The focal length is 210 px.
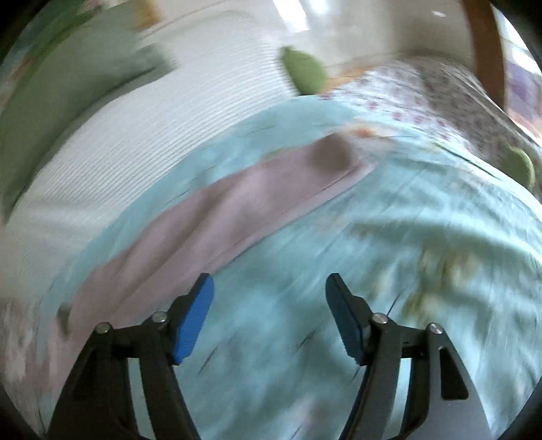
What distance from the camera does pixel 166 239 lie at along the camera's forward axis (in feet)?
0.937

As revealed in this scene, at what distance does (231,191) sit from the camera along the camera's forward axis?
0.269m

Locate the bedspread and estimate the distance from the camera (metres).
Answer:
(406, 237), 0.171 metres

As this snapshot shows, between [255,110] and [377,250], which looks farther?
[255,110]

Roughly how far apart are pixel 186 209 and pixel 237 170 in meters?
0.097

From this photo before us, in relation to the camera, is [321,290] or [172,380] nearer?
[172,380]

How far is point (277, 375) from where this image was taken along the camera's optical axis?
5.46 inches

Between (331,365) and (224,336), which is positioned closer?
(331,365)

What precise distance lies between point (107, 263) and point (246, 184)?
1.113 ft

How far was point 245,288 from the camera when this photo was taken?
194 mm

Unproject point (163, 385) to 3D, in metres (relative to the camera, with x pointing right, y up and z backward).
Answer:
(-0.033, -0.049, -0.043)

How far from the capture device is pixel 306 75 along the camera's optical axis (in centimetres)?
53.1

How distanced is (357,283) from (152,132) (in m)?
0.530

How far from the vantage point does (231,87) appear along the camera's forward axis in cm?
45.4

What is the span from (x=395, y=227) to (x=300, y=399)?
0.588 feet

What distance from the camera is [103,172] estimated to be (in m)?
0.398

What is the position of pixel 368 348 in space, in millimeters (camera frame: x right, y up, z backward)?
(37, -47, -62)

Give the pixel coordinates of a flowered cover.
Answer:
(440, 94)

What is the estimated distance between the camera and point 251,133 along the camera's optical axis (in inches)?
14.12
